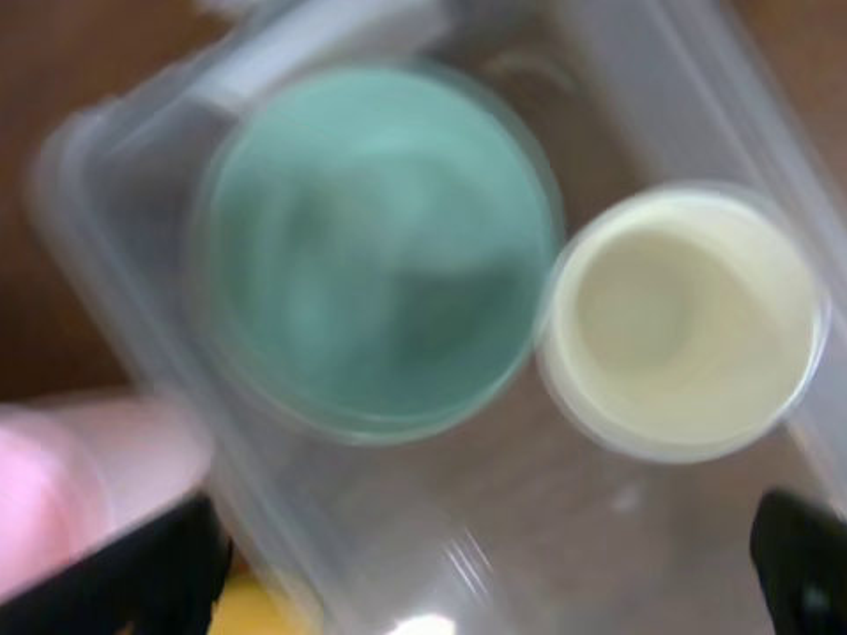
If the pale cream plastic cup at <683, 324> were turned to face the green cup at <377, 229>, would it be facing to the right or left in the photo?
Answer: left
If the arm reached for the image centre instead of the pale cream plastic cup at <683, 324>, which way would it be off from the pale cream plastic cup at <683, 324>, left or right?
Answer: left
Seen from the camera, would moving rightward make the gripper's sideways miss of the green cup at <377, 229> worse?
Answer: yes
